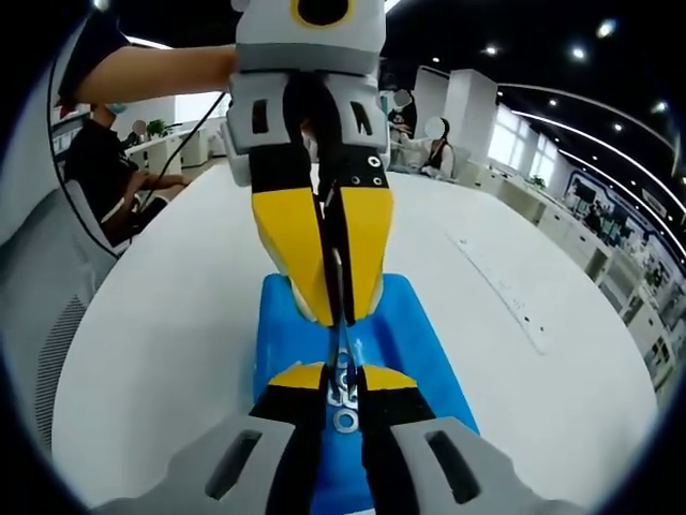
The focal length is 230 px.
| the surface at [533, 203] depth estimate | 218.1 centimeters. |
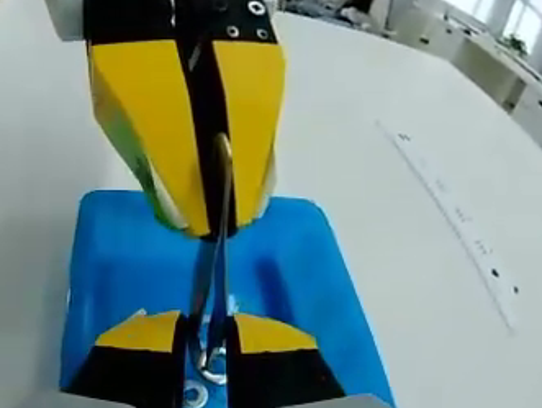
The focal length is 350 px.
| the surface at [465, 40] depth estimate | 231.1 centimeters. |
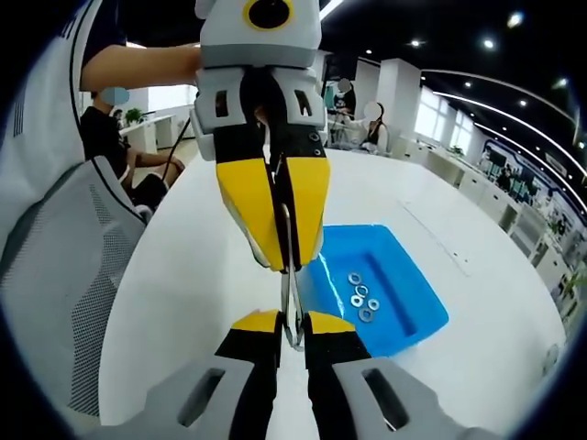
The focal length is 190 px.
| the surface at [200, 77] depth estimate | 8.5 centimeters. |
